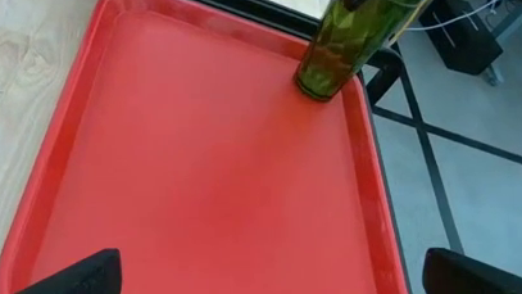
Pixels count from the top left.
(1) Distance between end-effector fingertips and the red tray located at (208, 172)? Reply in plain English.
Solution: 30.8 cm away.
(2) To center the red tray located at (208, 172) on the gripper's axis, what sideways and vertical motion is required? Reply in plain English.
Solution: Move the gripper 3.5 cm left and 7.1 cm down.
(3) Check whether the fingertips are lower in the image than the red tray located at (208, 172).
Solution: Yes.
